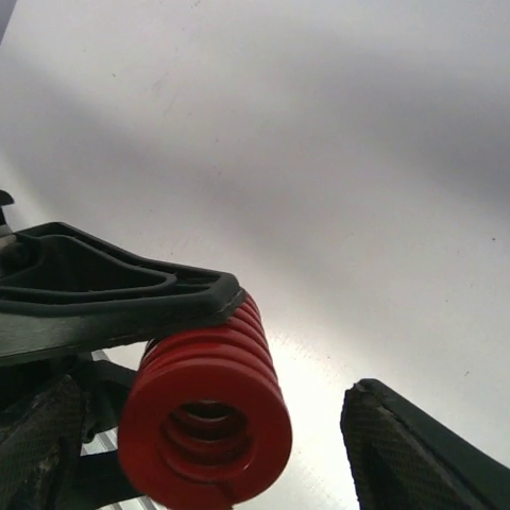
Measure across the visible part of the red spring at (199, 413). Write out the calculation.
True span ≈ 3.1 cm
Edge pixels: (117, 437), (280, 390)
Span in the image = √((280 - 117)² + (437 - 390)²) = 170 px
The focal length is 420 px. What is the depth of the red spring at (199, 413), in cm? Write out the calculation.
Distance from the camera = focal length · true span / span in the image = 420 · 3.1 / 170 = 7.7 cm
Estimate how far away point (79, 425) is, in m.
0.093
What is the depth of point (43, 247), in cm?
12.3
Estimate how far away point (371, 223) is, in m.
0.237
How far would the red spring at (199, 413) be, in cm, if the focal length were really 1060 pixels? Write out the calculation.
Distance from the camera = focal length · true span / span in the image = 1060 · 3.1 / 170 = 19.3 cm
